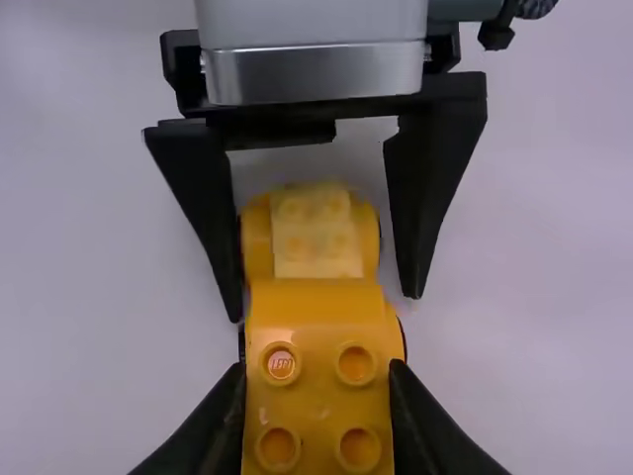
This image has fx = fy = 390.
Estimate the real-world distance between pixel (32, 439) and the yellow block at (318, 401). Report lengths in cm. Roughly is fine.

approx. 13cm

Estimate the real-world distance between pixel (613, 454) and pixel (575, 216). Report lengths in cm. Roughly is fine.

approx. 12cm

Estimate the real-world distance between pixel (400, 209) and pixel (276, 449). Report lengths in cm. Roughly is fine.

approx. 11cm

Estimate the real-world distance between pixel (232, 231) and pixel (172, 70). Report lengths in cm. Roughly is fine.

approx. 6cm

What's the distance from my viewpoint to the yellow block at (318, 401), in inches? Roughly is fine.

approx. 3in

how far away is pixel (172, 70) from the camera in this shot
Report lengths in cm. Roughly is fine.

approx. 12cm

